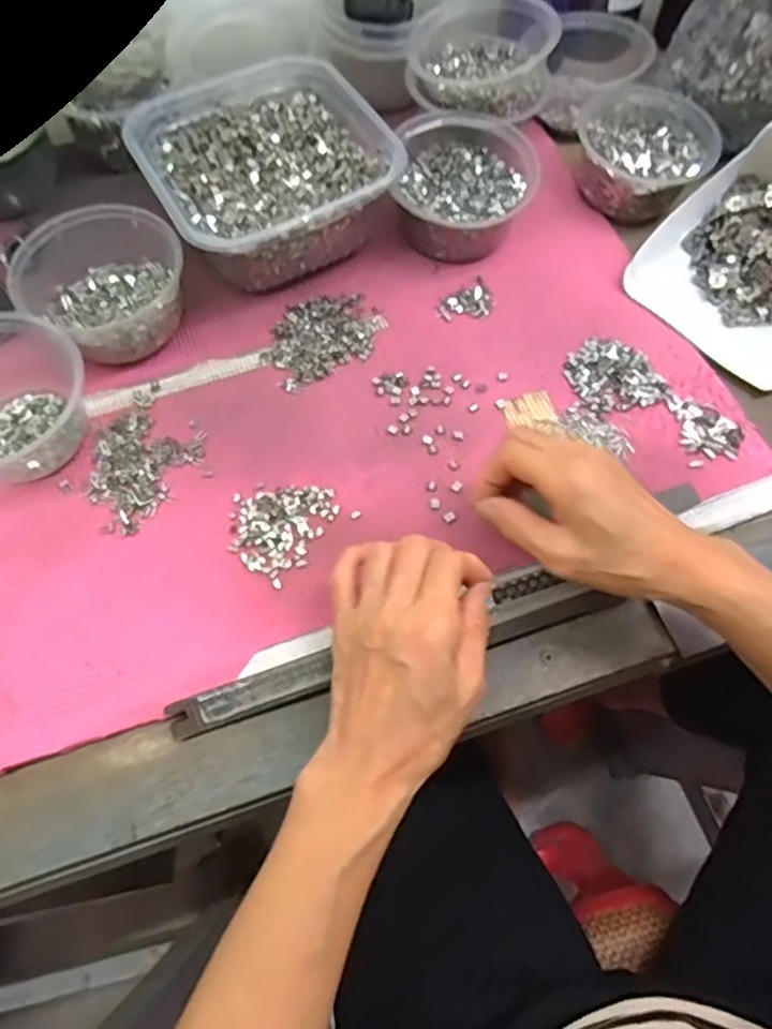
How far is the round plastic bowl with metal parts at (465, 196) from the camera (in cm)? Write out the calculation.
Edge pixels: (463, 113), (463, 263)
Actual size ≈ 11.8 cm
Size in pixels = 263 - 113 = 150 px
Focal length ≈ 650 px
Distance from the camera = focal length * actual size / size in pixels = 650 * 11.8 / 150 = 51.1 cm
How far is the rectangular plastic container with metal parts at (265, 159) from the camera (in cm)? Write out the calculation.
Edge pixels: (173, 226), (370, 105)
Actual size ≈ 18.0 cm
Size in pixels = sqrt((370 - 173)^2 + (226 - 105)^2) = 231 px
Distance from the camera = focal length * actual size / size in pixels = 650 * 18.0 / 231 = 50.6 cm
